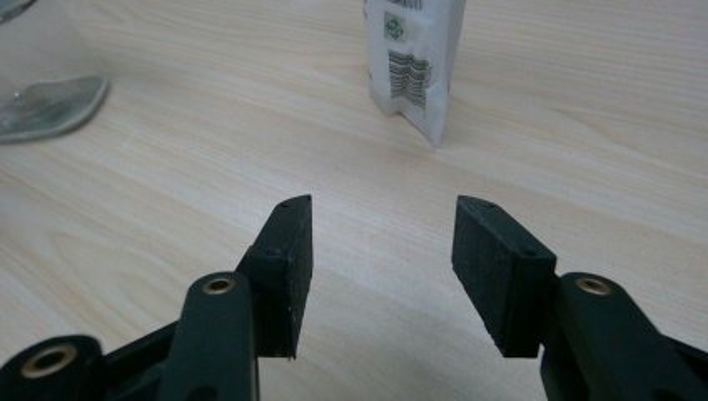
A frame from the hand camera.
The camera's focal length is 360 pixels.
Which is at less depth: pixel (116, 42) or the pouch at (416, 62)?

The pouch at (416, 62).

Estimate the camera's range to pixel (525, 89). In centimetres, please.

23 centimetres.

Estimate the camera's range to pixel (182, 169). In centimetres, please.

20 centimetres.

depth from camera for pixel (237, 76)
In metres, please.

0.25 metres.

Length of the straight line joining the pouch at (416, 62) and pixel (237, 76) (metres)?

0.14 metres.

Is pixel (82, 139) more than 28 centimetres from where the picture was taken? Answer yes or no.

No.

